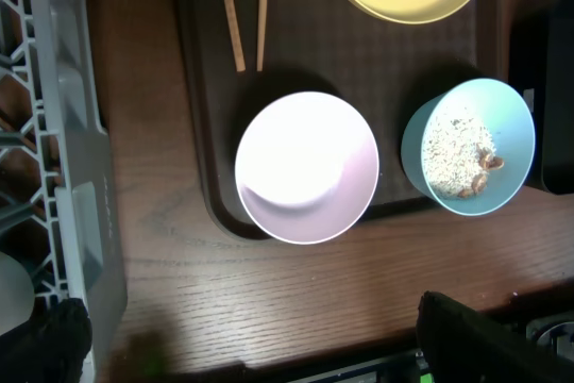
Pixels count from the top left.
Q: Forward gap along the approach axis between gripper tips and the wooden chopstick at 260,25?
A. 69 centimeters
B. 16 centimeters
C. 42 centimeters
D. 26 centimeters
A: D.
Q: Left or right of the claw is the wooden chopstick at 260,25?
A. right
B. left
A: A.
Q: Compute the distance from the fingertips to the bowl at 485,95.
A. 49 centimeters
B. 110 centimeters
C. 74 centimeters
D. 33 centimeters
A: D.
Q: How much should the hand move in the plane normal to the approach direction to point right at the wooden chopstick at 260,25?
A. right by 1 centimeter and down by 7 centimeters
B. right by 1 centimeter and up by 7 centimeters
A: B.
